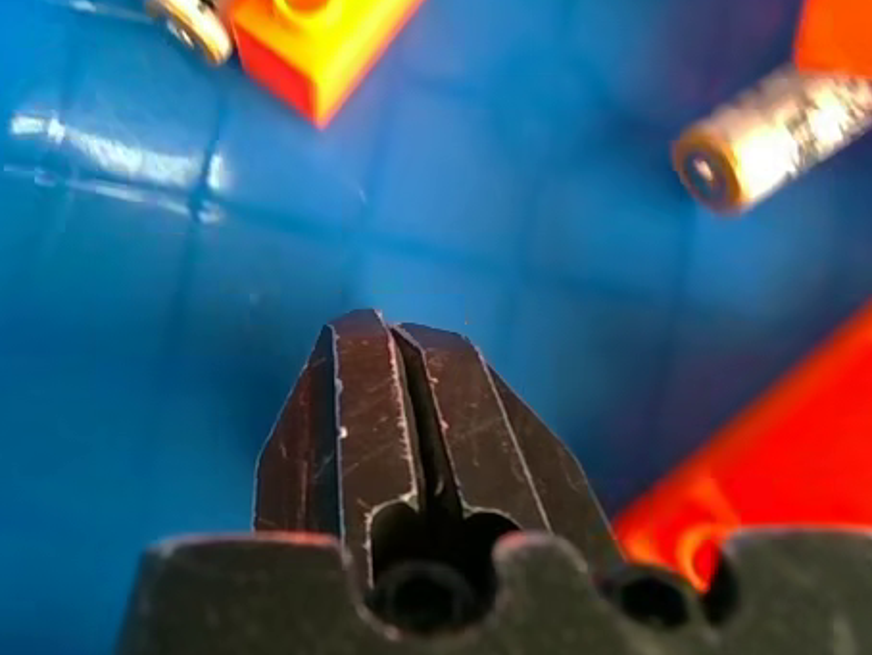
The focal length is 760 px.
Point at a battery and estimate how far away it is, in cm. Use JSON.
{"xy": [796, 118], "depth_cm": 11.0}
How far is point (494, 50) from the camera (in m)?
0.129
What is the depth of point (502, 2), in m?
0.130
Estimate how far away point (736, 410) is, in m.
0.126
